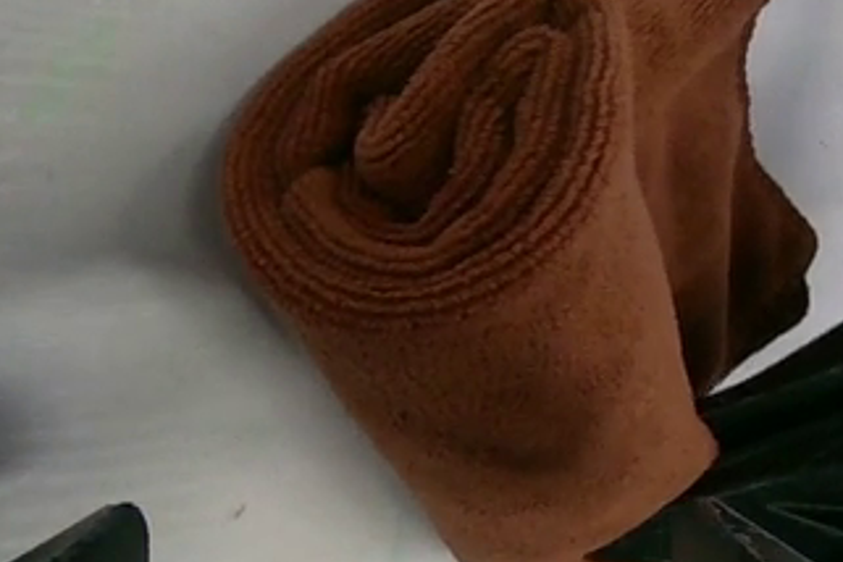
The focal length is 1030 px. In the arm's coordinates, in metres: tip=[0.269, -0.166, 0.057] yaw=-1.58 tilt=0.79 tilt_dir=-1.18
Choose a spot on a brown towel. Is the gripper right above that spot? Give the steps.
Brown towel: pixel (500, 200)
Spot straight below the gripper: (227, 372)
Error right in the picture ≈ 0.022 m
Error up in the picture ≈ 0.040 m
Picture right, in the arm's axes = (cos(yaw), sin(yaw)) = (cos(-1.58), sin(-1.58)) = (-0.009, -1.000)
Picture up, in the arm's axes = (-sin(yaw), cos(yaw)) = (1.000, -0.009)
Move = error right × picture right + error up × picture up = 0.022 × (-0.009, -1.000) + 0.040 × (1.000, -0.009) = (0.040, -0.022) m
Target = tip + move = (0.269, -0.166) + (0.040, -0.022) = (0.309, -0.188) m
Length of the move = √(0.040² + (-0.022)²) = 0.046 m
Lined up (within 0.02 m)? 0.046 ≥ 0.02, so no
